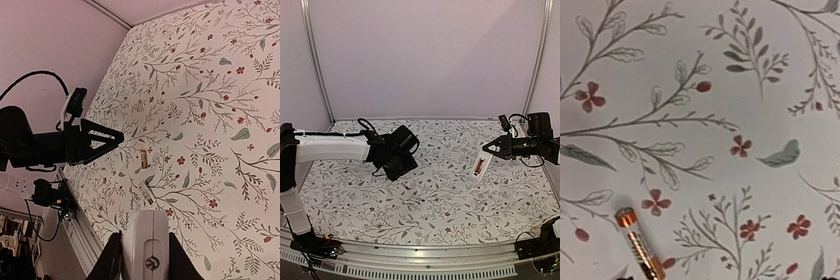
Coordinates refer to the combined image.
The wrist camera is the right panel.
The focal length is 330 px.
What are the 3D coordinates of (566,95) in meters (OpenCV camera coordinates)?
(-0.064, -0.021, 0.149)

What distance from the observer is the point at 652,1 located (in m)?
0.157

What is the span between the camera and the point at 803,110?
19.1 cm

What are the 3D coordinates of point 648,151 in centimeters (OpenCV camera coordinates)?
(-2.6, 0.6, 16.4)

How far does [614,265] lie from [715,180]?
0.234ft

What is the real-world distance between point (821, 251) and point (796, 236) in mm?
27

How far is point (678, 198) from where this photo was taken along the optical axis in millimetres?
172

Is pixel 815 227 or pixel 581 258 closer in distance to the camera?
pixel 581 258

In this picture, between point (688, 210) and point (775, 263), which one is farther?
point (775, 263)

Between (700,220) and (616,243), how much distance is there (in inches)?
1.83

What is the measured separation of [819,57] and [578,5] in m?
0.142

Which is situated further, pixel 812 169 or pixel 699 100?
pixel 812 169

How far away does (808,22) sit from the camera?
18.6 cm

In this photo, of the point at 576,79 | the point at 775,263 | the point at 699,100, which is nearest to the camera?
the point at 576,79

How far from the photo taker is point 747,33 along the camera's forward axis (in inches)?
6.88

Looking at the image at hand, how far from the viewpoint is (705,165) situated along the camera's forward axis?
0.175 m

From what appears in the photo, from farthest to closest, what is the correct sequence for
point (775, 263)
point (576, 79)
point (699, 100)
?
point (775, 263)
point (699, 100)
point (576, 79)

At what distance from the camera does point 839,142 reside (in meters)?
0.202

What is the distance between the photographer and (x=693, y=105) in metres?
0.169

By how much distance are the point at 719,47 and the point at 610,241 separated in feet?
0.382

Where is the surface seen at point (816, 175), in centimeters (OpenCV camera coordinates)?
(7.3, 2.3, 19.9)

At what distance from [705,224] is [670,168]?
37mm

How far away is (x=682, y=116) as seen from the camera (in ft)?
0.551
